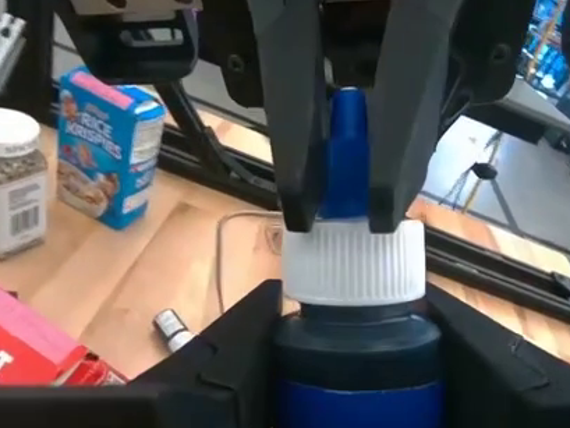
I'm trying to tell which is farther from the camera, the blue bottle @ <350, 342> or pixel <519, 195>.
Pixel <519, 195>.
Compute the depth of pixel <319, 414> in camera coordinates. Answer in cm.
7.3 centimetres.
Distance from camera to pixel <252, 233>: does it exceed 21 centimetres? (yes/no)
Yes.
